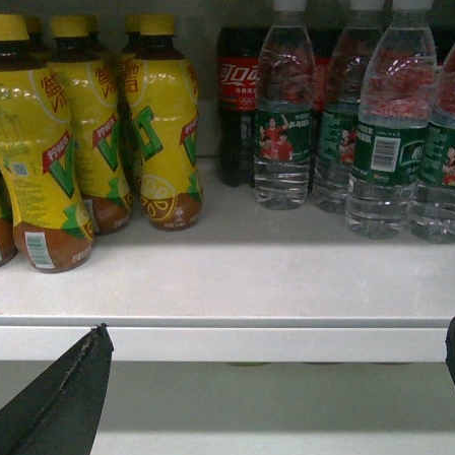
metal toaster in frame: NO
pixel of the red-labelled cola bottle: (x=236, y=100)
